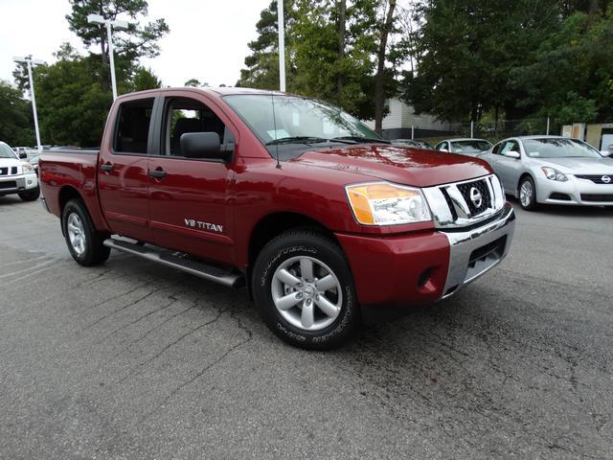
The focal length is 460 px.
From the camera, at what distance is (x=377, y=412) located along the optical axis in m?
2.40

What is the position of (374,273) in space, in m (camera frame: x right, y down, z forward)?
(0.38, 0.24, 2.59)

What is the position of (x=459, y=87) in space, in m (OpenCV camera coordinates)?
(9.00, -8.38, 27.34)

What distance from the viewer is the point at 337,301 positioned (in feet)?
9.54

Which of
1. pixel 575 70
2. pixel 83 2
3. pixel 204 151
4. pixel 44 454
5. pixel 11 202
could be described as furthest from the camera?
pixel 83 2

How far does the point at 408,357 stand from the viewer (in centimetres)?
296

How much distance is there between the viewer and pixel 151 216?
4.01 metres

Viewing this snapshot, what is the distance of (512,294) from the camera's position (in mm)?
4008

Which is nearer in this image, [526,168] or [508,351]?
[508,351]

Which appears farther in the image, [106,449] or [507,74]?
[507,74]

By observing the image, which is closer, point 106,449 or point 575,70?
point 106,449

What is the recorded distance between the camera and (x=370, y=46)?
2128 cm

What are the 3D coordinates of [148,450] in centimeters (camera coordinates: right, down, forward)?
(-73, 103, 216)

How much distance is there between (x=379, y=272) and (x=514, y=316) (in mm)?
1577

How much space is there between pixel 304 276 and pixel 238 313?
1035mm

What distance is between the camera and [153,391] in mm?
2652

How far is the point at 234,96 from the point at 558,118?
64.4 feet

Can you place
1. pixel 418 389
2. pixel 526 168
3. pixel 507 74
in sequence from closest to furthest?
pixel 418 389, pixel 526 168, pixel 507 74

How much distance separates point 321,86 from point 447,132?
407 inches

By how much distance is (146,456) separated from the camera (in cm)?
212

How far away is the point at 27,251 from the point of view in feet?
20.8

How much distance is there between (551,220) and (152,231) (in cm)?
640

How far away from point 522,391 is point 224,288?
2.75m
